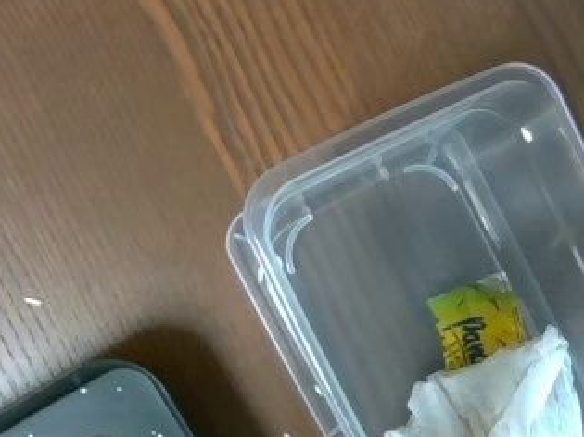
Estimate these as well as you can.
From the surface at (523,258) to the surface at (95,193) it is 8.8 in.
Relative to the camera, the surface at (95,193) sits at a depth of 12.0 in.
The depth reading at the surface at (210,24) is 12.7 in.
